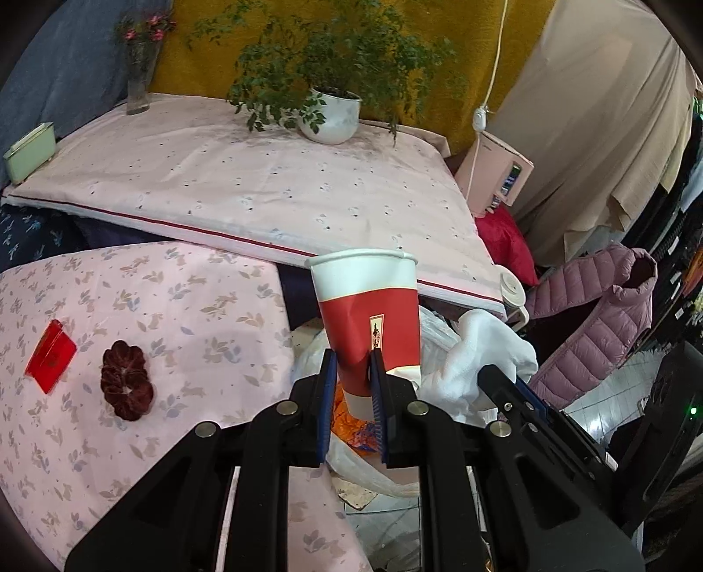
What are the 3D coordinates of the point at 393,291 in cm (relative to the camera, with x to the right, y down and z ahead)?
(2.1, 0.3, 13.5)

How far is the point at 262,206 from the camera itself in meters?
0.400

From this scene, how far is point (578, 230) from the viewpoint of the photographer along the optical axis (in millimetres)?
682

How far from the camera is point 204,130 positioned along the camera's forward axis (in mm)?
540

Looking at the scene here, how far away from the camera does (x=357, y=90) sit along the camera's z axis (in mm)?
594

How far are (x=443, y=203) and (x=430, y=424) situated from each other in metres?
0.620

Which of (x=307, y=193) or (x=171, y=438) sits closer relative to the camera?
(x=171, y=438)

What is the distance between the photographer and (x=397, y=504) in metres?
0.773

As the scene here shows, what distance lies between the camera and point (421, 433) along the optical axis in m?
0.069

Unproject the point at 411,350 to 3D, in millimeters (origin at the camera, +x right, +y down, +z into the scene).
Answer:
(34, 37, 150)

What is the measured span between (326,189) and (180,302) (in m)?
0.327

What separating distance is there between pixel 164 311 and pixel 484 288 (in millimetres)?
491

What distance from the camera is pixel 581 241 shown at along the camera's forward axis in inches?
27.82

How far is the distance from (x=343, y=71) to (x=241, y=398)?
0.740 m

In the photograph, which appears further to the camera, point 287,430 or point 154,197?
point 154,197

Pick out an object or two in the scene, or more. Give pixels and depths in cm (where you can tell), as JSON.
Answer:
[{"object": "red-and-white paper cup", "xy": [367, 316], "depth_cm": 12.7}, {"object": "orange wrapper", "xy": [351, 424]}]

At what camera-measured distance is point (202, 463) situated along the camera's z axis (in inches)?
2.01

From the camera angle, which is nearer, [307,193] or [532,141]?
[307,193]
